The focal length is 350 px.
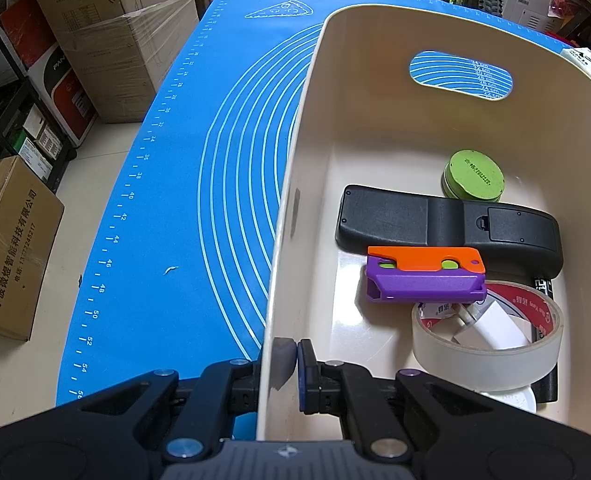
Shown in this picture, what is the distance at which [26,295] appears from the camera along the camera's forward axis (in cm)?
64.4

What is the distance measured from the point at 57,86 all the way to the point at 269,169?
0.901 meters

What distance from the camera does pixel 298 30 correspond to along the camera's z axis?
36.5 cm

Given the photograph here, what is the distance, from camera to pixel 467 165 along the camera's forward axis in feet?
0.789

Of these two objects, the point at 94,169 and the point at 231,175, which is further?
the point at 94,169

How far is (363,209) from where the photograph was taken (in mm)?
226

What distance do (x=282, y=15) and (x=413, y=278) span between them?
384 mm

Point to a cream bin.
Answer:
[315,113]

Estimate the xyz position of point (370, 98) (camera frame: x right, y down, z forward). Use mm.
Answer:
(55, -105, 236)

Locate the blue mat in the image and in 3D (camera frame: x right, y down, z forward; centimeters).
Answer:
(213, 155), at (-6.7, -7.0, 27.4)

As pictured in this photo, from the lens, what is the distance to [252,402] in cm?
8.6

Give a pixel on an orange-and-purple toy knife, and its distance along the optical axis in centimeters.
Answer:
(425,273), 17.8 centimeters

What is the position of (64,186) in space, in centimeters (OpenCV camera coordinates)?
(-67.6, -17.0, 85.4)

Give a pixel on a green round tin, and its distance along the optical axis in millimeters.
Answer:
(472, 175), 236 millimeters

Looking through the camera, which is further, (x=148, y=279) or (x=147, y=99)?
(x=147, y=99)

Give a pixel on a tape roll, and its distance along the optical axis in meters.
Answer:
(488, 368), 0.129 meters

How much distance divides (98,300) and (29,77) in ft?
2.756

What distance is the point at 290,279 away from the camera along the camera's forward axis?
0.401ft

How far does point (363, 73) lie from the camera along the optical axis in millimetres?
219

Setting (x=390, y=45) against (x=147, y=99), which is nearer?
(x=390, y=45)

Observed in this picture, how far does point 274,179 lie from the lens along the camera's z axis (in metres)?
0.260

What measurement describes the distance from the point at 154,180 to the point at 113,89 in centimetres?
79.6

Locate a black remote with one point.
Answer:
(446, 227)
